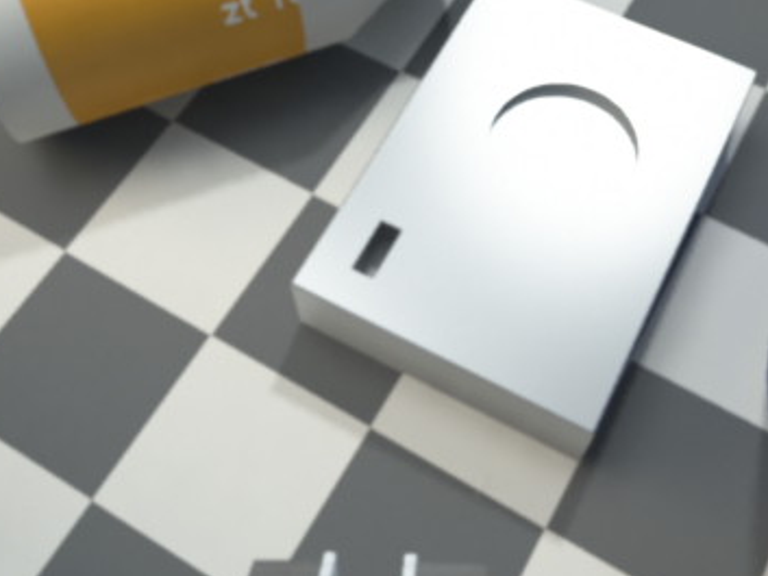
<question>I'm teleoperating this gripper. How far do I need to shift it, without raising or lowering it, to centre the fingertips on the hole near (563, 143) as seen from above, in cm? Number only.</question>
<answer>12.1</answer>
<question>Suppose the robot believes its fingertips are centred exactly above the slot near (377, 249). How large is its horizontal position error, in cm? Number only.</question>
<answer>8.6</answer>
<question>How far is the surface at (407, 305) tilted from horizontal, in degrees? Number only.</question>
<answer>0</answer>
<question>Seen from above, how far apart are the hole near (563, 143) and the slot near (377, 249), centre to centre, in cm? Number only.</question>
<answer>5.3</answer>
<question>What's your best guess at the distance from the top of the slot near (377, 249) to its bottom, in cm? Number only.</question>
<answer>1.0</answer>
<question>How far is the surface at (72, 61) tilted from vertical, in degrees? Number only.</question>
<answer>25</answer>
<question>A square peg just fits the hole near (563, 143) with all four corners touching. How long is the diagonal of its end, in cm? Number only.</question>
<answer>3.7</answer>
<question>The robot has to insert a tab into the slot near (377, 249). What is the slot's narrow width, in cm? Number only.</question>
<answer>0.6</answer>
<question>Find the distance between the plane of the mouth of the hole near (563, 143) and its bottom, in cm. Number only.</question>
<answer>0.4</answer>
